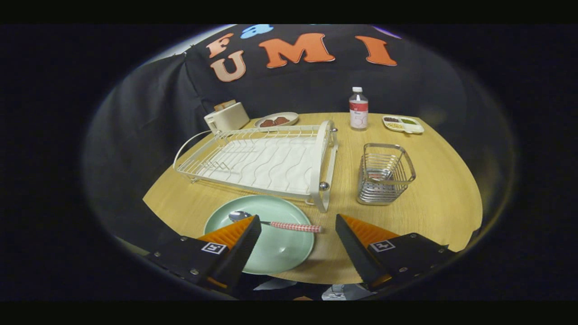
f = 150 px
What's the range from the camera to the bottle? I need it in millimeters. No need to be exact. Say it as you would aloud.
Four hundred one millimetres.
Locate a pale green plate with one point.
(271,246)
How far does the point at (417,167) lie from the point of view of this shot? I need it in millimeters. No need to be exact. Say it as you would aloud.
Two hundred eighty-two millimetres.
Please tell me the depth of the point at (258,94) as seen from the camera. I need it in millimeters. No need to be exact. Say it as you would aloud.
Seven hundred forty-three millimetres.
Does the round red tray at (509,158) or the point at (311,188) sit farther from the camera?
Can't see any round red tray.
